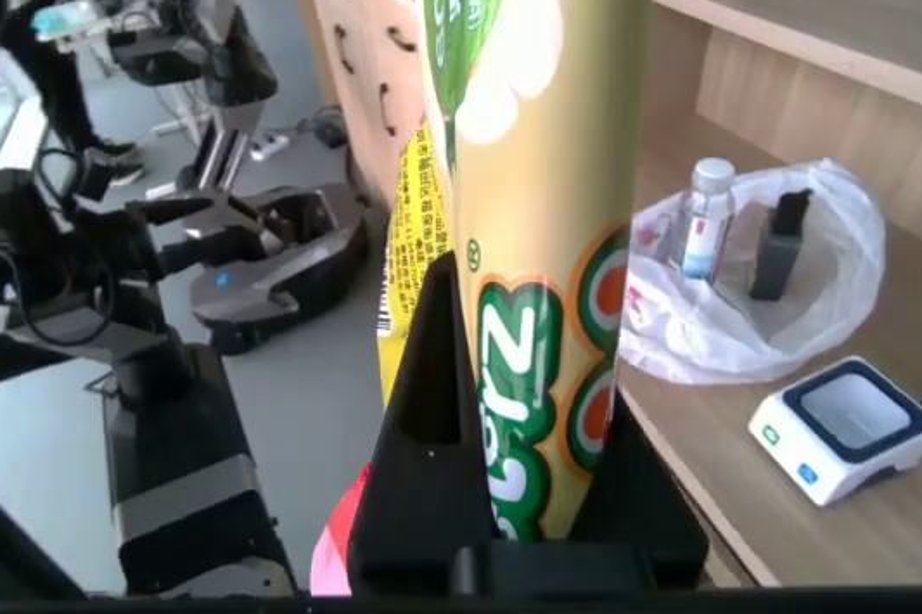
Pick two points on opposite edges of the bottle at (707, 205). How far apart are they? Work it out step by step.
Actual size ≈ 12.7 cm
Endpoints: (686, 275), (721, 159)
Size in the image = √((721 - 686)² + (275 - 159)²) = 121 px
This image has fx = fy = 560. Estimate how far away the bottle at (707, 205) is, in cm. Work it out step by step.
Distance = focal length × actual size / size in the image = 560 × 12.7 / 121 = 58.8 cm
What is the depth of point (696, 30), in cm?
91.7
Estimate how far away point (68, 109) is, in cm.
240.6
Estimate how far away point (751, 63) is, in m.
0.86
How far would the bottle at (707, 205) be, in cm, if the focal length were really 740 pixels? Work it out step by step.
Distance = focal length × actual size / size in the image = 740 × 12.7 / 121 = 77.7 cm
